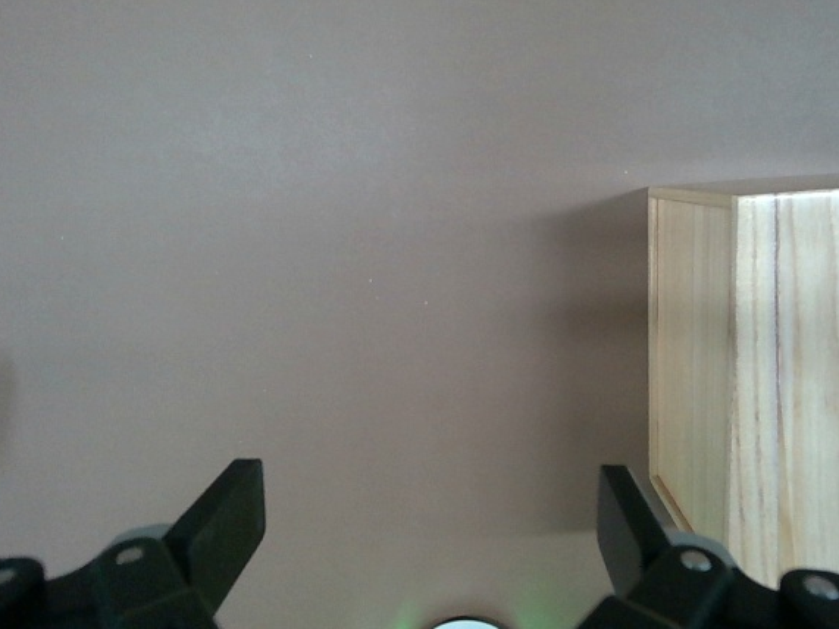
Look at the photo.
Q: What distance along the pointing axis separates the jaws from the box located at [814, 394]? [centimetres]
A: 27.0 cm
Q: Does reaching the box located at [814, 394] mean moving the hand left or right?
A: Right
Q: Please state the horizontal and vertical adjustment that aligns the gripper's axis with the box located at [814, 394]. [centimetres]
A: 27.8 cm right and 4.8 cm down
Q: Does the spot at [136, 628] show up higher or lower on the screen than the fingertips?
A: Lower
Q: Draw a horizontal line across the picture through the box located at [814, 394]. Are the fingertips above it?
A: No
